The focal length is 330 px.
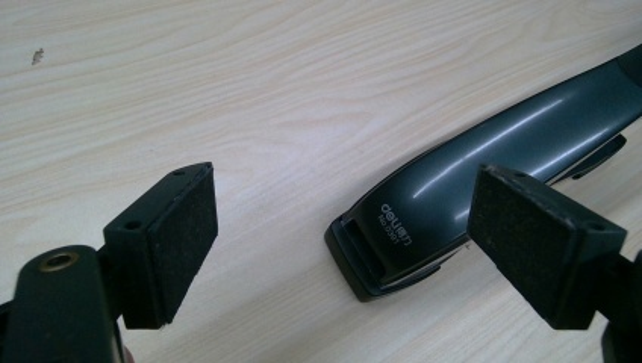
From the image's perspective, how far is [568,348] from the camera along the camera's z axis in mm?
177

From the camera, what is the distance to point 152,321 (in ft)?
0.24

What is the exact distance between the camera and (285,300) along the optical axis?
0.561 ft

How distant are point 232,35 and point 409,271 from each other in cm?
21.7

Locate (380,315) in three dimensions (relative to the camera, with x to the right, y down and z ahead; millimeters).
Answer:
(32, 71, 174)

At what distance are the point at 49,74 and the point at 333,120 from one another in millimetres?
194

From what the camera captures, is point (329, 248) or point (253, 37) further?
point (253, 37)

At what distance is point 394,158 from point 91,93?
0.675 ft

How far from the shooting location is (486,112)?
0.825 feet

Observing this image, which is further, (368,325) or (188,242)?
(368,325)

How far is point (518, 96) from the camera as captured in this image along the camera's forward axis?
26.5cm

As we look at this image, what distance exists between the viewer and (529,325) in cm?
18.1

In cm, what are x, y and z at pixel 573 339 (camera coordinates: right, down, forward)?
(13.9, 8.7, 18.0)

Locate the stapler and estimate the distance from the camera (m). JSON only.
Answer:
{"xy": [441, 192], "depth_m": 0.154}

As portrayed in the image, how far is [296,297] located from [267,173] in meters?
0.08

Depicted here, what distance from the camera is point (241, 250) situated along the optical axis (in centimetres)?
18.0

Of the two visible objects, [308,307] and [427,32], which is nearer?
[308,307]

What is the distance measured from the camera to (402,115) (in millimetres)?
239
